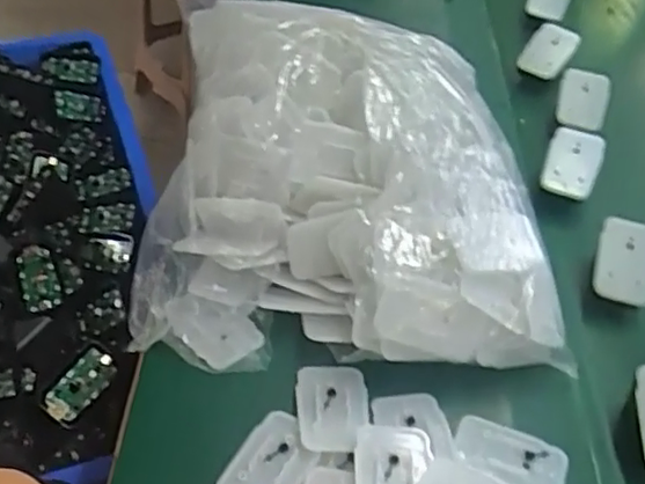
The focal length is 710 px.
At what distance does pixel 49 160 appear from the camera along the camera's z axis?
0.729 m

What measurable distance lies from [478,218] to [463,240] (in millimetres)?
24

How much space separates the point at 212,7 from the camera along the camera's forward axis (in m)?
0.586

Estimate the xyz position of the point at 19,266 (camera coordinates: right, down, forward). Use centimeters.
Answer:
(-27.3, 2.4, 63.7)

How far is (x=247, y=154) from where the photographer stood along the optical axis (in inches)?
19.87

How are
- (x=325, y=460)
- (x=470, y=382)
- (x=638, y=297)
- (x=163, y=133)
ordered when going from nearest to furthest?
(x=325, y=460) < (x=470, y=382) < (x=638, y=297) < (x=163, y=133)

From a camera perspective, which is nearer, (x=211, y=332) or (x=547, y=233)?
(x=211, y=332)

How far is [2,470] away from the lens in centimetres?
31.1

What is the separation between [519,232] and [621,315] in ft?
0.395

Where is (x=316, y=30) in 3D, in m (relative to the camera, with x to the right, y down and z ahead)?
(-0.004, -0.156, 0.542)

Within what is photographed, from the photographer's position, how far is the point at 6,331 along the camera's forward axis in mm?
608

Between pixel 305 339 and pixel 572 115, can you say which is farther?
pixel 572 115

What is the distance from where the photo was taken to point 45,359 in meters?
0.607

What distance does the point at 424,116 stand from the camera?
46.8cm

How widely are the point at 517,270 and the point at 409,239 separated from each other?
80mm

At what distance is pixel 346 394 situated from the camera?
45.1 cm

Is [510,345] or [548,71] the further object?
[548,71]

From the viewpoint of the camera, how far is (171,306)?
0.493 m

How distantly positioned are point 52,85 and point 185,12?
0.280m

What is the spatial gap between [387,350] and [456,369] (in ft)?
0.165

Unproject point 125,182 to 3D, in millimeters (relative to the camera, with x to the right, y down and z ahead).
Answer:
(-210, -62, 763)

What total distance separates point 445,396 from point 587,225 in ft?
0.678

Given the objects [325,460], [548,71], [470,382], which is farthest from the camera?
[548,71]
